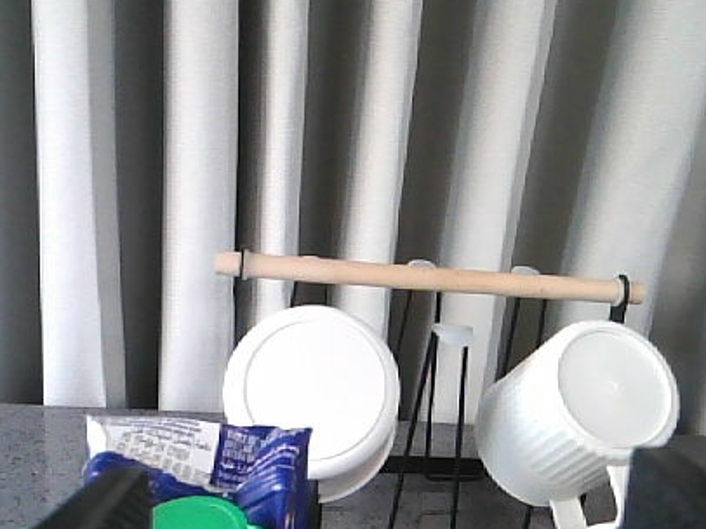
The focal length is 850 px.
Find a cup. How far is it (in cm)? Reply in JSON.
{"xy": [564, 421], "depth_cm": 42.2}
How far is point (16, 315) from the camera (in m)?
0.640
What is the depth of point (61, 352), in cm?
62.2
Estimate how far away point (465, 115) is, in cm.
60.2
